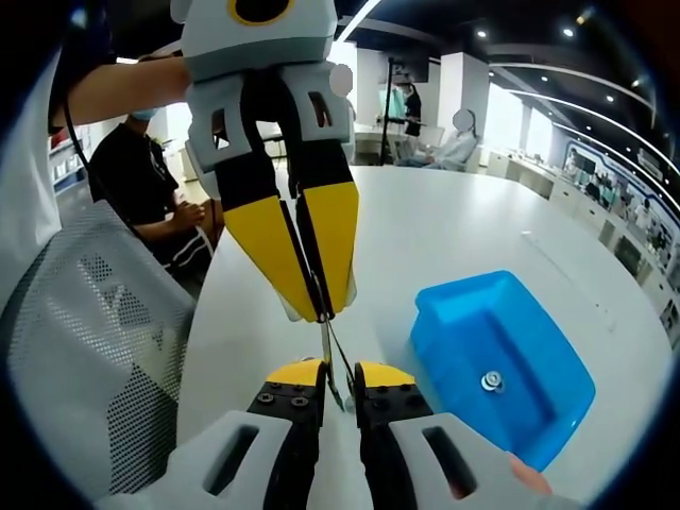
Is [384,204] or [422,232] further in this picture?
[384,204]

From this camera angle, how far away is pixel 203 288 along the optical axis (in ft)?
0.75

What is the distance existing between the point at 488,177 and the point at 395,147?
1.54 metres

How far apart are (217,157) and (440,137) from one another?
11.876ft

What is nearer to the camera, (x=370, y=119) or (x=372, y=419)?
(x=372, y=419)

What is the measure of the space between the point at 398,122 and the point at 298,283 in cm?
198.6

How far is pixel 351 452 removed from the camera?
0.361ft

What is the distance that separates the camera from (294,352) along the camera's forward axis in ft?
0.58

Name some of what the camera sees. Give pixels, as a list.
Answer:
- tweezers (327,355)

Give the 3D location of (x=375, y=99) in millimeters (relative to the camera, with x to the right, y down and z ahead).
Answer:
(549, -2671, 3012)

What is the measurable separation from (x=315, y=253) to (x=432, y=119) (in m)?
4.57

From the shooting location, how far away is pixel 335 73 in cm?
9.1

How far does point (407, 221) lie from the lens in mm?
370

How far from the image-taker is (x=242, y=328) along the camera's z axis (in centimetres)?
19.0

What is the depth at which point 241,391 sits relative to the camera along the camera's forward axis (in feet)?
0.46

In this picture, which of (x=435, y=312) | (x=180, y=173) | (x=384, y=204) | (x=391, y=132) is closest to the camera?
(x=435, y=312)

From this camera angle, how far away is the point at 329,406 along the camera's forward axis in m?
0.14

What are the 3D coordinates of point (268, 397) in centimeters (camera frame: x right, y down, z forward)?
(-2.6, 4.9, 6.6)
